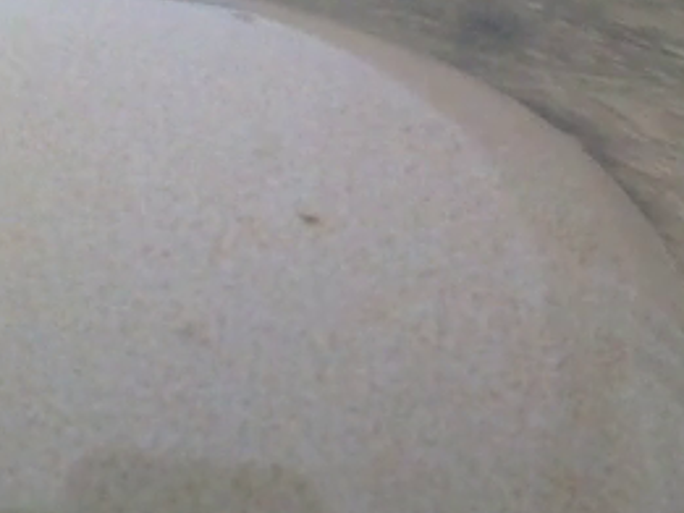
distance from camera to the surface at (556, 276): 6.6 centimeters
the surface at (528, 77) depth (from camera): 36.3 centimeters
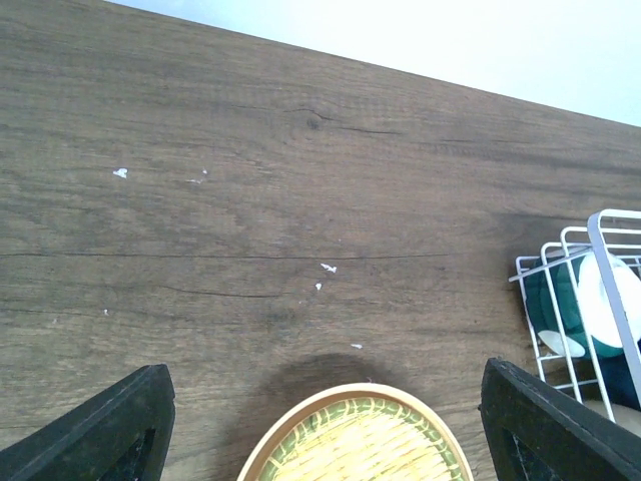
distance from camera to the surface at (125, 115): 31.8 centimeters
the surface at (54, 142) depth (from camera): 29.2 centimeters
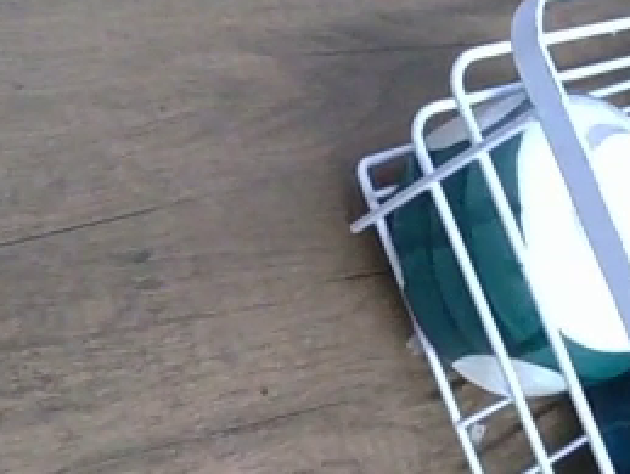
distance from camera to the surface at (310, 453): 32.4 centimeters
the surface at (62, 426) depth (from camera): 27.6 centimeters
